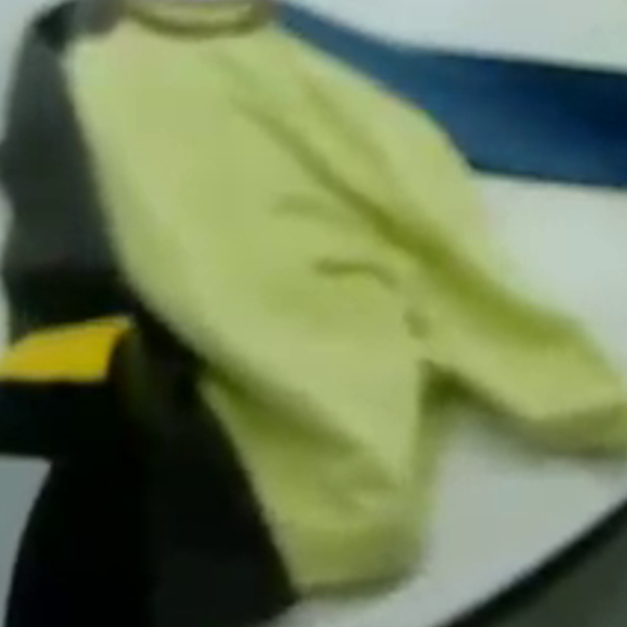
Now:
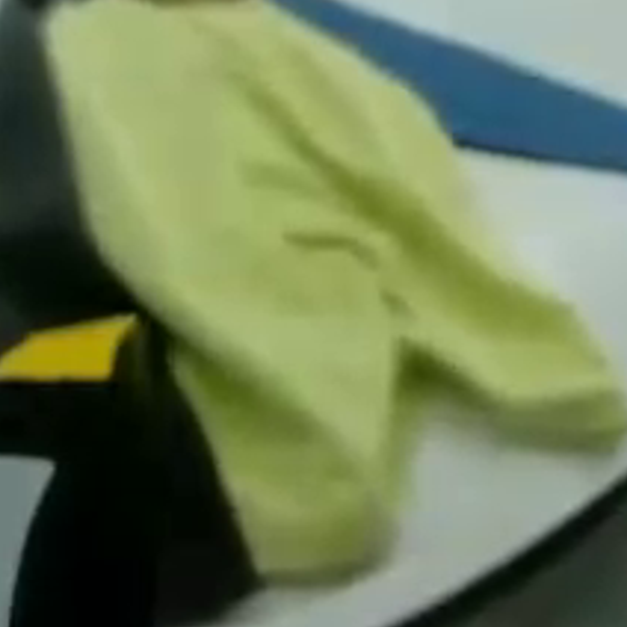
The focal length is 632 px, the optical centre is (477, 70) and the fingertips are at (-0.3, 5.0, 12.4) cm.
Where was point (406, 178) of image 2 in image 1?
[424, 203]
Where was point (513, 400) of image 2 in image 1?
[534, 415]
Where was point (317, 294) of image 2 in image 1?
[343, 318]
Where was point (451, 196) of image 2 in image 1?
[466, 219]
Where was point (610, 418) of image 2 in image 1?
[626, 429]
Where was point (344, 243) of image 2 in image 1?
[367, 269]
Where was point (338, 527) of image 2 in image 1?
[371, 541]
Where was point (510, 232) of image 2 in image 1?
[525, 252]
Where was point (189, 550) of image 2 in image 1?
[230, 565]
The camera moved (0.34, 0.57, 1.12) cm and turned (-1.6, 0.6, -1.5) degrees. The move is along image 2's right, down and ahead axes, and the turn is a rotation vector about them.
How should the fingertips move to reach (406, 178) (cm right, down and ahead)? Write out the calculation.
Same point in image 1: (424, 203)
Lens distortion: small
Without the rotation = (424, 203) rotated by (1.6, -0.6, 1.5) degrees = (414, 183)
Shift in x = 414 - 406 = 8 px, too small to triangulate
Estimated depth ≈ 34.2 cm
Right of the camera ≈ -3.9 cm
Down from the camera ≈ 6.0 cm
Offset = (right, down, depth) - fingertips = (-3.9, 6.0, 34.2) - (-0.3, 5.0, 12.4) = (-3.6, 1.0, 21.8) cm
Between the fingers? no
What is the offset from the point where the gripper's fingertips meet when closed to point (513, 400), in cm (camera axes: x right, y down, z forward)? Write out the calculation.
Same point in image 1: (534, 415)
Lens distortion: too large to triangulate
Estimated depth ≈ 25.5 cm
Right of the camera ≈ 1.6 cm
Down from the camera ≈ 14.8 cm
Offset = (right, down, depth) - fingertips = (1.6, 14.8, 25.5) - (-0.3, 5.0, 12.4) = (1.9, 9.8, 13.1) cm
Between the fingers? no
